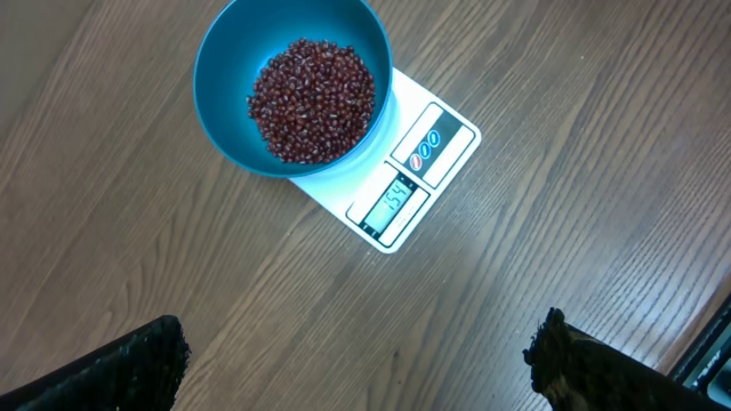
Depth estimate for the surface at [535, 172], please.
Options: 13.1 centimeters | 36.1 centimeters | 59.8 centimeters | 21.7 centimeters
36.1 centimeters

What's farther from the viewpoint: the surface at [179, 193] or the surface at [647, 72]?
Options: the surface at [647, 72] | the surface at [179, 193]
the surface at [179, 193]

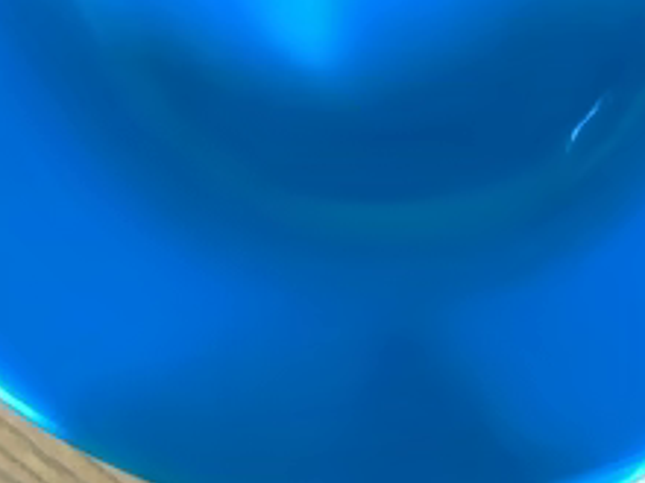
Depth estimate for the surface at [321, 130], please.
Options: 11.1 centimeters | 17.1 centimeters
11.1 centimeters

What's farther from the viewpoint: the surface at [441, 414] or the surface at [379, 48]?
Options: the surface at [441, 414] | the surface at [379, 48]
the surface at [379, 48]

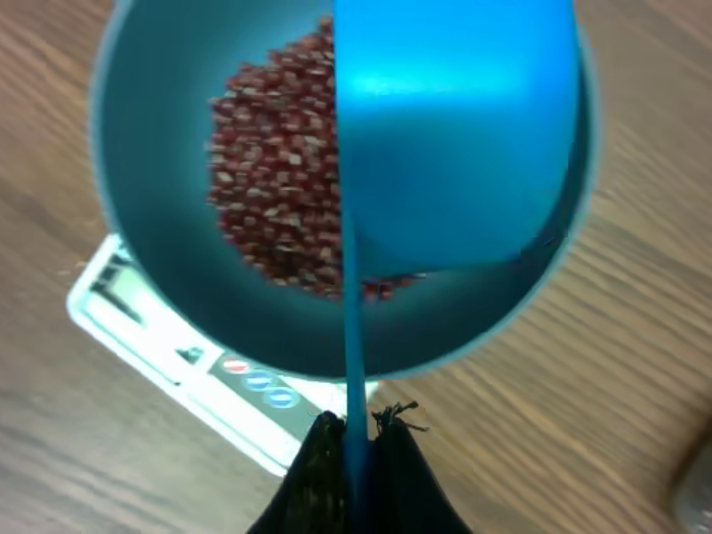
Depth estimate for the surface at [460, 499], please.
Options: 26.8 centimeters | 14.2 centimeters
26.8 centimeters

What's farther from the viewpoint: the surface at [226, 98] or the surface at [242, 473]?
Options: the surface at [242, 473] | the surface at [226, 98]
the surface at [242, 473]

